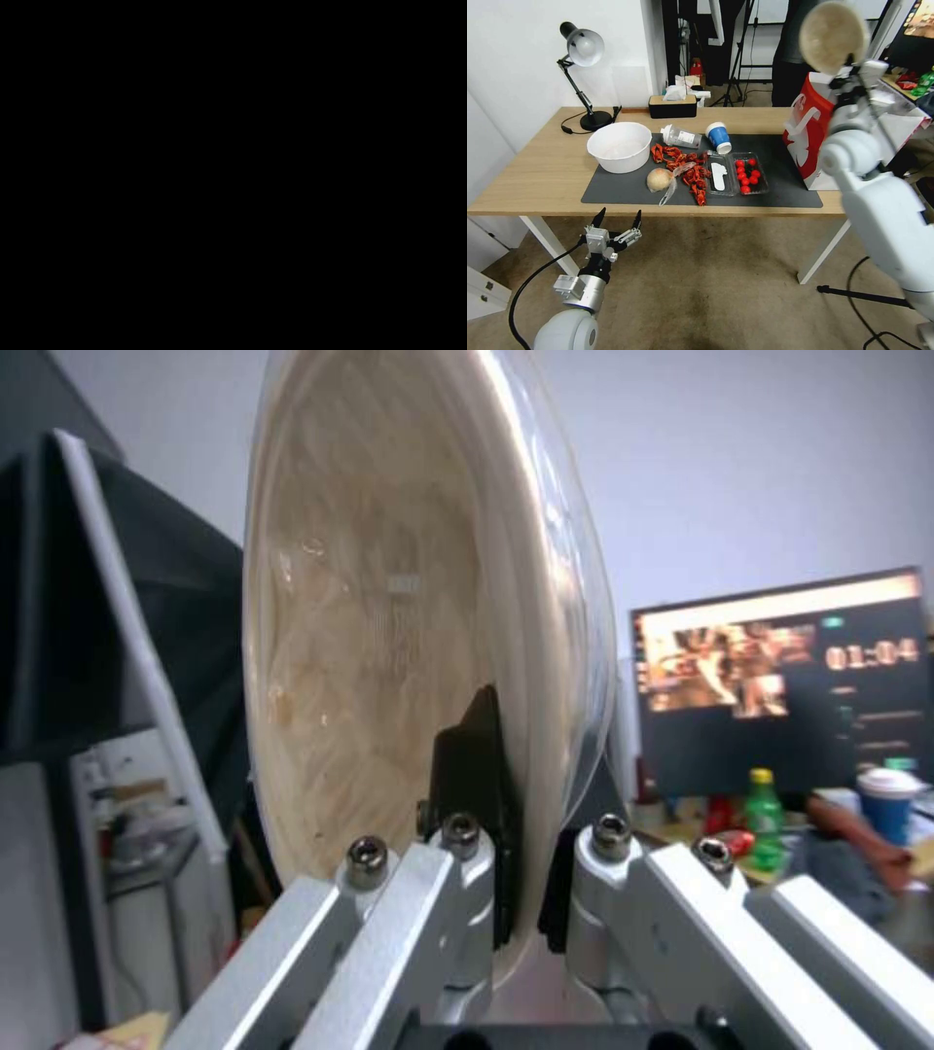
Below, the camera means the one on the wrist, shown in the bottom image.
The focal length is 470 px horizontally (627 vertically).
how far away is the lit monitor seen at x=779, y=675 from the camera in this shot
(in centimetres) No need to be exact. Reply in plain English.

In camera coordinates, the lit monitor seen at x=779, y=675 has a depth of 105 cm.

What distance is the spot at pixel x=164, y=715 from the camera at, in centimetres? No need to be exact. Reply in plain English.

The spot at pixel x=164, y=715 has a depth from the camera of 94 cm.

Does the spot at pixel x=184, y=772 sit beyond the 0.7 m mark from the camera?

Yes.

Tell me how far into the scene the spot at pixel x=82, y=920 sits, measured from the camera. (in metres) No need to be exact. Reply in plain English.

The camera sees the spot at pixel x=82, y=920 at a depth of 1.03 m.

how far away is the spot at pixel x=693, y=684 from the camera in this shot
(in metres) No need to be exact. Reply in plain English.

The spot at pixel x=693, y=684 has a depth from the camera of 1.12 m.

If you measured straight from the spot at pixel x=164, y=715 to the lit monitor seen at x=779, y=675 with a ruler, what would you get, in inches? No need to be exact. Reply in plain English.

The distance of the spot at pixel x=164, y=715 from the lit monitor seen at x=779, y=675 is about 51 in.

